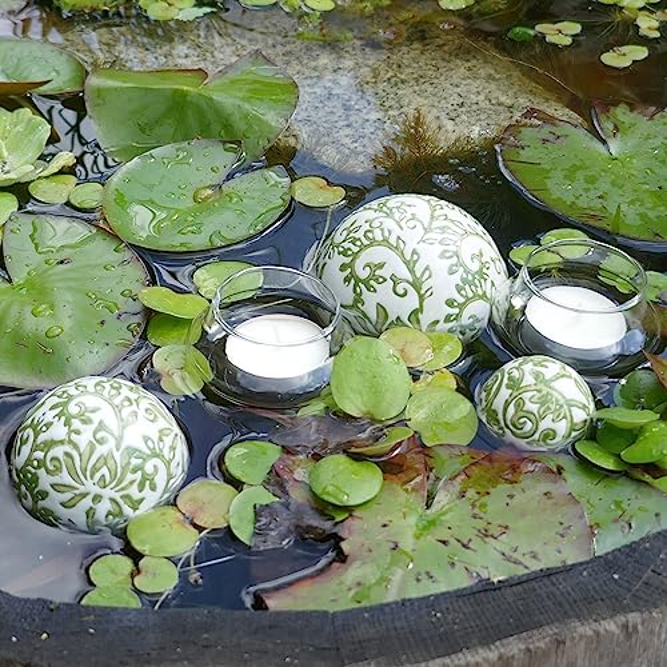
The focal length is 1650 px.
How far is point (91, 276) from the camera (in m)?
0.677
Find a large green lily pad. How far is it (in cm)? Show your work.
Location: (450, 536)
Edge pixels: (263, 595), (575, 499)
Span in the image = √((575 - 263)² + (595 - 499)²) = 326 px
Real span ≈ 11.3 cm
Depth = focal length · real span / span in the image = 1650 · 11.3 / 326 = 57.2 cm
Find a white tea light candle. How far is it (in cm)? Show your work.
Location: (278, 346)
Edge pixels: (226, 347), (328, 346)
Span in the image = √((328 - 226)² + (347 - 346)²) = 102 px
Real span ≈ 3.9 cm
Depth = focal length · real span / span in the image = 1650 · 3.9 / 102 = 63.1 cm
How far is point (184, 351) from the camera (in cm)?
64.7
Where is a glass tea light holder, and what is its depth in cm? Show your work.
Location: (579, 308)
Edge pixels: (498, 291), (659, 324)
Span in the image = √((659 - 498)² + (324 - 291)²) = 164 px
Real span ≈ 6.5 cm
Depth = focal length · real span / span in the image = 1650 · 6.5 / 164 = 65.4 cm
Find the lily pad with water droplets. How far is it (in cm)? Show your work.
Location: (190, 106)
Edge pixels: (88, 111), (296, 98)
Span in the image = √((296 - 88)² + (111 - 98)²) = 208 px
Real span ≈ 9.6 cm
Depth = focal length · real span / span in the image = 1650 · 9.6 / 208 = 76.2 cm
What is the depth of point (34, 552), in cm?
57.6
